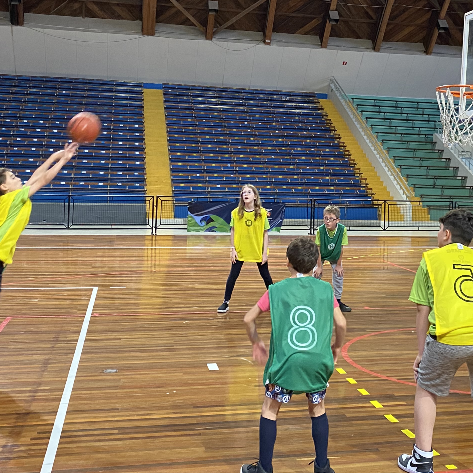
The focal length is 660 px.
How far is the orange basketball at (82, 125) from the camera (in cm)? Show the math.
Edge pixels: (66, 127), (101, 127)
Physical size: about 31.8 cm
Apparent size = 101 - 66 = 35 px
Distance = focal length * physical size / apparent size = 660 * 31.8 / 35 = 599.7 cm
